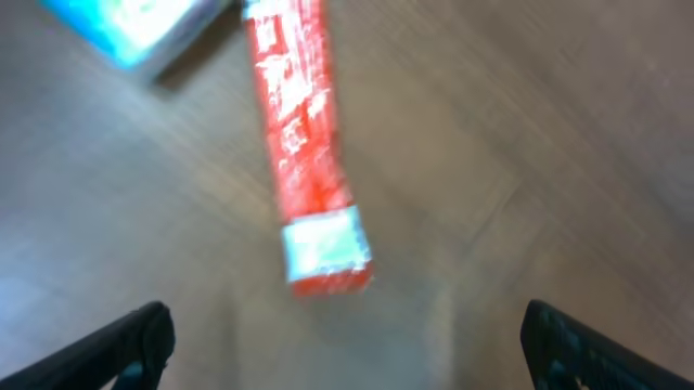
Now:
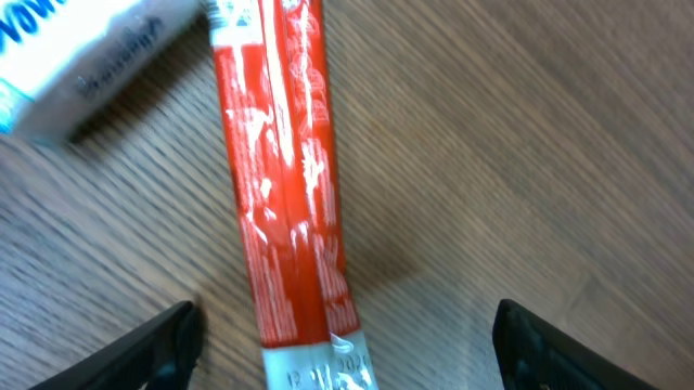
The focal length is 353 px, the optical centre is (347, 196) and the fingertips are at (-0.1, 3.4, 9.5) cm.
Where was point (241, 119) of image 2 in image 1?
[266, 68]
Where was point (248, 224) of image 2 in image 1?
[273, 140]
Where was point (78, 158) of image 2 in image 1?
[155, 96]
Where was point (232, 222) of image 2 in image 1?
[258, 142]
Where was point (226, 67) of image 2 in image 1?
[254, 33]
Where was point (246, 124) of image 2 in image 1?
[269, 73]
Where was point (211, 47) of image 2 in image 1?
[244, 20]
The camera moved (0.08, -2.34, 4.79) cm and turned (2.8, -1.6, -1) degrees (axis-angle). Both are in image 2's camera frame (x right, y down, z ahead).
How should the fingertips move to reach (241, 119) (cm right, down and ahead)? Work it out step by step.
Same point in image 1: (266, 68)
Lens distortion: small
With the camera's turn undone = (266, 68) rotated by (-2.8, 1.6, 1) degrees = (280, 87)
Parallax in x = 280 - 241 = 39 px
Pixels from centre = 280 - 347 = -67 px
Depth = (focal length * move right - pixels from centre * move ahead) / parallax = (353 * 0.08 - (-67) * 4.79) / 39 = (28.24 - (-320.93)) / 39 = 349.17 / 39 = 9.0 cm
Right of the camera = (x - centre x) * depth / focal length = (241 - 347) * 9.0 / 353 = -2.7 cm
Down from the camera = (y - centre y) * depth / focal length = (119 - 196) * 9.0 / 353 = -2.0 cm
From the fingertips = (right, down, depth) - fingertips = (-2.7, -2.0, 9.0) - (-0.1, 3.4, 9.5) = (-2.6, -5.4, -0.5) cm
Between the fingers? no
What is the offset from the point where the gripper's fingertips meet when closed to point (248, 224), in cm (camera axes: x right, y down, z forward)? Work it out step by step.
Same point in image 1: (273, 140)
Lens distortion: small
With the camera's turn undone = (273, 140) rotated by (-2.8, 1.6, 1) degrees = (285, 157)
Parallax in y = 157 - 224 = -67 px
Pixels from centre = 157 - 196 = -39 px
Depth = (focal length * move down - pixels from centre * move ahead) / parallax = (353 * (-2.34) - (-39) * 4.79) / (-67) = (-826.02 - (-186.81)) / (-67) = -639.21 / (-67) = 9.5 cm
Right of the camera = (x - centre x) * depth / focal length = (248 - 347) * 9.5 / 353 = -2.7 cm
Down from the camera = (y - centre y) * depth / focal length = (224 - 196) * 9.5 / 353 = 0.8 cm
From the fingertips = (right, down, depth) - fingertips = (-2.7, 0.8, 9.5) - (-0.1, 3.4, 9.5) = (-2.6, -2.6, 0.0) cm
Between the fingers? no
